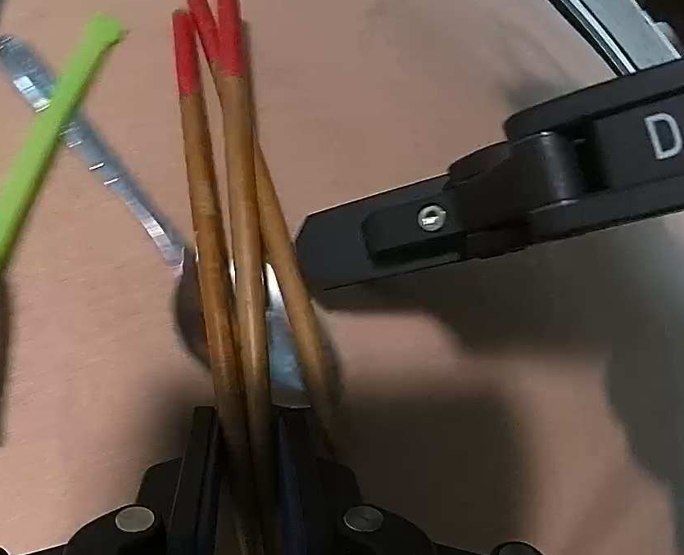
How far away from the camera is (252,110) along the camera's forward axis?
6.38 inches

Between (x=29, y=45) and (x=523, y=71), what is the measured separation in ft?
0.742

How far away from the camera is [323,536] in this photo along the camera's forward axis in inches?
2.97

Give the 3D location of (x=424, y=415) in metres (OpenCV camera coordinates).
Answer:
(0.025, 0.040, 0.142)

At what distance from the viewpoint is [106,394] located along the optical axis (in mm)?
113

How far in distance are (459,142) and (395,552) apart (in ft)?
0.522

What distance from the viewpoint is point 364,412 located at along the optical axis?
0.446 ft

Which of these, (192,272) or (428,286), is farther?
(428,286)

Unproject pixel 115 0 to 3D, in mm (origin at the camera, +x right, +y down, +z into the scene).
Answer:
(-85, -112, 163)

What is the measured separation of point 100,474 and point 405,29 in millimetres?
213

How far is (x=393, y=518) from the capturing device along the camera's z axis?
79mm

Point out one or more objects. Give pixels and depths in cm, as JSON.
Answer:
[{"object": "tan mat", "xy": [464, 20], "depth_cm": 23.5}, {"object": "green spoon", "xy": [29, 191], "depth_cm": 12.4}, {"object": "metal spoon", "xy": [93, 157], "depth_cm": 13.5}]

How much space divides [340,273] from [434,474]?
0.214 ft

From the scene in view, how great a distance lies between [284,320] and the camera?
0.133 meters

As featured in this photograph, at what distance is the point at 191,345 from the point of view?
4.96 inches

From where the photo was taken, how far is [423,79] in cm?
20.0

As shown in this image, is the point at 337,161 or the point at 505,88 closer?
the point at 337,161
